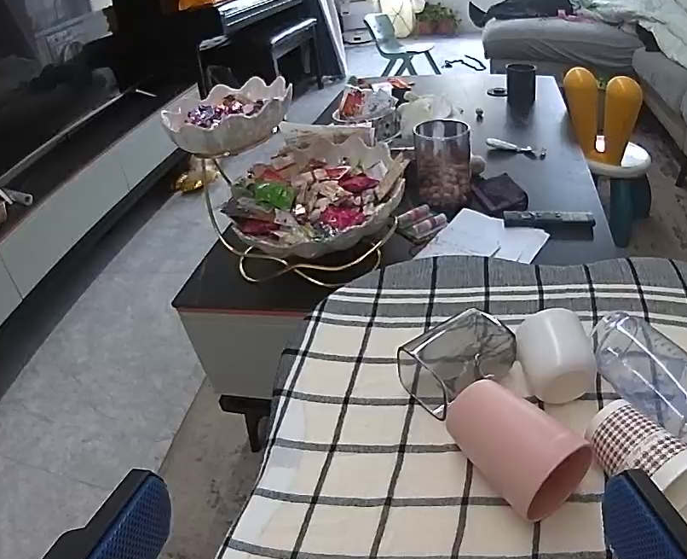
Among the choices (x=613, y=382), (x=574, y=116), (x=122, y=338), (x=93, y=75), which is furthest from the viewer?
(x=93, y=75)

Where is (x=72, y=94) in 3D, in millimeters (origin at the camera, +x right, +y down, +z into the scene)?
(-1146, -792, 1899)

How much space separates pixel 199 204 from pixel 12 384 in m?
1.039

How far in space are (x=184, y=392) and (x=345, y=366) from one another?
842 millimetres

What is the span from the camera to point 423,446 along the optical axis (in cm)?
43.1

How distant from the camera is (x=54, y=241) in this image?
151.4 cm

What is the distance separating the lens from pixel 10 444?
1.167m

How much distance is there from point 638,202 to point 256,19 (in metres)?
2.013

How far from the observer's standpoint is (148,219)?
2.049 meters

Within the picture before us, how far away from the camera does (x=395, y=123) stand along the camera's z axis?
3.889 ft

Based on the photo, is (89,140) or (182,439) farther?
(89,140)

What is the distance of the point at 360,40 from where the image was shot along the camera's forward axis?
4210 millimetres

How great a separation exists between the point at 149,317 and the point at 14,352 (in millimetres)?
488

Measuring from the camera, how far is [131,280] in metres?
1.702

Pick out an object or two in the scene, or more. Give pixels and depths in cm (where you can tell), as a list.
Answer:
- smoky glass cup (457, 355)
- white cup (557, 352): 42.1 cm
- dark coffee table (563, 154): 107.3 cm
- pink cup (516, 451): 34.5 cm
- clear bluish cup (653, 372)
- plaid paper cup (644, 451): 32.3 cm

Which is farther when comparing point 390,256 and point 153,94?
point 153,94

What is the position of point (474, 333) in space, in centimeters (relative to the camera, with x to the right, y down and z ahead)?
(11.7, 4.7, 45.7)

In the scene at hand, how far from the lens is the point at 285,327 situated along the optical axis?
2.538 ft
